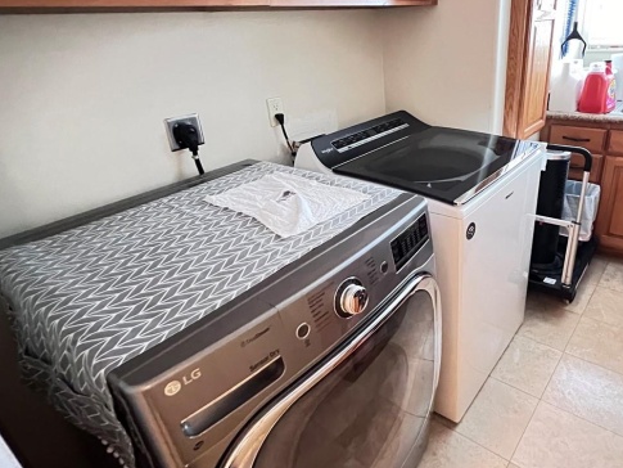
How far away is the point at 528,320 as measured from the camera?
1.77 meters

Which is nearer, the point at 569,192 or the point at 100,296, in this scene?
the point at 100,296

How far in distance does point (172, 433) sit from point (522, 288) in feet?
4.78

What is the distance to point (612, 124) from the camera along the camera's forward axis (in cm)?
168

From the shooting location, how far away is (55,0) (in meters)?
0.74

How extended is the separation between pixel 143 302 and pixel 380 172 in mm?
768

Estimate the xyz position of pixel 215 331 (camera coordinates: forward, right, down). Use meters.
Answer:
(0.62, -0.13, 0.13)

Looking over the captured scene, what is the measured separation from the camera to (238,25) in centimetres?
126

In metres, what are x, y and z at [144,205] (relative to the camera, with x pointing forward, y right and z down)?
(1.13, -0.42, -0.09)

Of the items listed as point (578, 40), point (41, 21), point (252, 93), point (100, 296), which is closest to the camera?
point (100, 296)

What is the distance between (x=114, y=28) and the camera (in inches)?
42.3

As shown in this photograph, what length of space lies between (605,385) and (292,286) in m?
1.47

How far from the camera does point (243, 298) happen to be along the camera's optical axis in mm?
677

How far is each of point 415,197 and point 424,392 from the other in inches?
22.3

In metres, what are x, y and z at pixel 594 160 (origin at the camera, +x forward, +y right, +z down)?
(1.80, 1.47, -0.38)

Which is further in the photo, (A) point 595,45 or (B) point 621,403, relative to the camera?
(A) point 595,45

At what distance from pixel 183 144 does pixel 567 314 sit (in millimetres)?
1803

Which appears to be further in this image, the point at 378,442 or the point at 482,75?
the point at 482,75

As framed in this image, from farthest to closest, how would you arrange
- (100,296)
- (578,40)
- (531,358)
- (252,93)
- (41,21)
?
1. (578,40)
2. (531,358)
3. (252,93)
4. (41,21)
5. (100,296)

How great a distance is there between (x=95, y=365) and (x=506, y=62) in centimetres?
159

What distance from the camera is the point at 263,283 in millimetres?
708

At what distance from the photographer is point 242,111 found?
4.42 ft

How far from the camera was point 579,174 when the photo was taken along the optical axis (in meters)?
1.87
